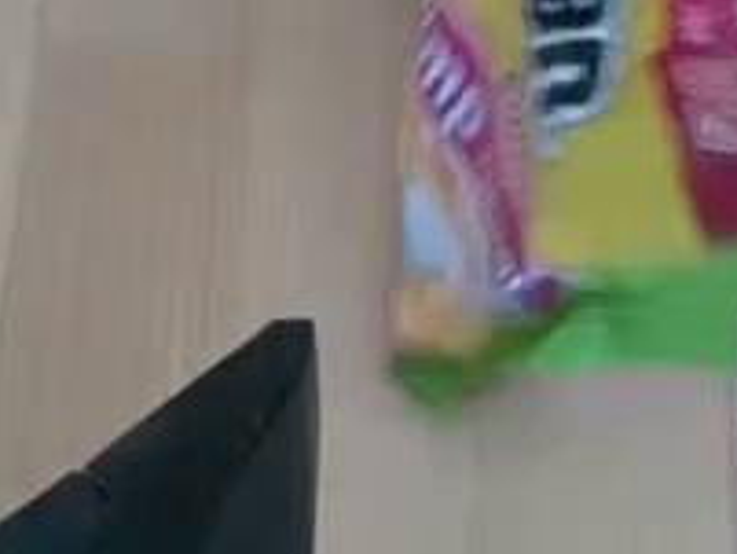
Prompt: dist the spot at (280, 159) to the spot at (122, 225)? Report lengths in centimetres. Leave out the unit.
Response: 3.3

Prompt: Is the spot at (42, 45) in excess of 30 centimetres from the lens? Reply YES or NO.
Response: NO

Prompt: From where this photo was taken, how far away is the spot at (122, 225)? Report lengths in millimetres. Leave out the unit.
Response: 237

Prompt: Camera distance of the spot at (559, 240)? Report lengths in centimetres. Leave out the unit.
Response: 15.2

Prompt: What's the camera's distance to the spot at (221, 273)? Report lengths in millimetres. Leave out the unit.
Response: 235

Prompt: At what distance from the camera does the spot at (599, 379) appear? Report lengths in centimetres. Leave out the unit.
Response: 22.8

